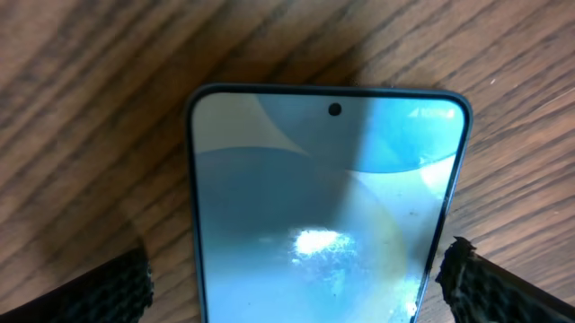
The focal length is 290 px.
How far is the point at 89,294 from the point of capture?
0.221ft

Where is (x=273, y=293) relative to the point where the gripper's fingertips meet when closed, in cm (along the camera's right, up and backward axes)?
(-0.4, -1.2, -0.5)

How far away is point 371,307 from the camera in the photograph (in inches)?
4.15

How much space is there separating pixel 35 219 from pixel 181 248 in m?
0.044

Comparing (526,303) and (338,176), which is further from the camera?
(338,176)

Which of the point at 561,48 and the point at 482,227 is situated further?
the point at 482,227

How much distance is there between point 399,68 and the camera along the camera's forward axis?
0.079m

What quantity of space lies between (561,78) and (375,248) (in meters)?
0.074

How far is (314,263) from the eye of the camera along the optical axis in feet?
0.317

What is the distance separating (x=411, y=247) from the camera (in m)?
0.097

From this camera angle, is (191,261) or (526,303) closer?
(526,303)

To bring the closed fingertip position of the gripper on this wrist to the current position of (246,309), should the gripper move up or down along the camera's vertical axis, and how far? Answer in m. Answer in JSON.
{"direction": "down", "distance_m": 0.018}

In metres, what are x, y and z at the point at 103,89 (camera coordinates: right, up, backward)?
(-0.048, 0.019, -0.076)

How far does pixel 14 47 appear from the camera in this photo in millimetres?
70

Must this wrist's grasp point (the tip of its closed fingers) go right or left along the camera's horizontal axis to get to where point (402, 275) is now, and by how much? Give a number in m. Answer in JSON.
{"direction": "right", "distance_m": 0.041}

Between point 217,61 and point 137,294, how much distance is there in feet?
0.240

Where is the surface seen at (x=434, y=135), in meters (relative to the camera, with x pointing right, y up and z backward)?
(0.042, 0.008, -0.084)

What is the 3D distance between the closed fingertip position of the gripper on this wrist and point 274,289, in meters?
0.011

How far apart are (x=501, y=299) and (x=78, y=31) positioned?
121 mm

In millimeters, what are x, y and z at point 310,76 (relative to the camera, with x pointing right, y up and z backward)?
(6, 23, -78)

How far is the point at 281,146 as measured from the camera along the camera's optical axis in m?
0.082

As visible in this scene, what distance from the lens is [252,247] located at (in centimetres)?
9.3

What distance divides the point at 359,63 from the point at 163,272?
0.091 metres

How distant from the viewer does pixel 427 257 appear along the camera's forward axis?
0.326ft
